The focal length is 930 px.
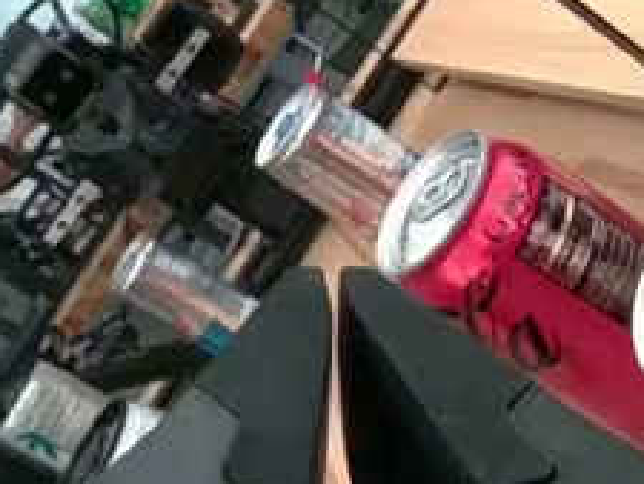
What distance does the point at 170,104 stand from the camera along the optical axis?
2.418 feet

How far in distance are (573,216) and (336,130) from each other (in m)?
0.194

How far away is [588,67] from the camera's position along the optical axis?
1.720ft

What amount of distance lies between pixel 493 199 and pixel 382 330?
0.674ft

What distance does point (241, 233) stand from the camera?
0.859 meters

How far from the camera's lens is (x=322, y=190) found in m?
0.475

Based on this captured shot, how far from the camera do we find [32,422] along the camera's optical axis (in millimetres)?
671

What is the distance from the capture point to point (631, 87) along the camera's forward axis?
0.476 meters

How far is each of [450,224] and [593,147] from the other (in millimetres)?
273

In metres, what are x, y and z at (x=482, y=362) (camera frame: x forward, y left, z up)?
(0.082, -0.013, -0.010)

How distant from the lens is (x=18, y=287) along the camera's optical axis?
1.921m

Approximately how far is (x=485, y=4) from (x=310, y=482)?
2.310 feet

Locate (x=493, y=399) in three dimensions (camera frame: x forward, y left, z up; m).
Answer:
(0.074, -0.013, -0.012)

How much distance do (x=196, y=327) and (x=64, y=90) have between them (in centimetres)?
20.1

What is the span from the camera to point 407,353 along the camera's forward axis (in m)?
0.083

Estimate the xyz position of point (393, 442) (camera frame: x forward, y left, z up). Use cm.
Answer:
(8.1, -0.6, -1.7)

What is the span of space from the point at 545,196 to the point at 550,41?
0.327 meters

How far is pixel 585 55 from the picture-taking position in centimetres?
53.3
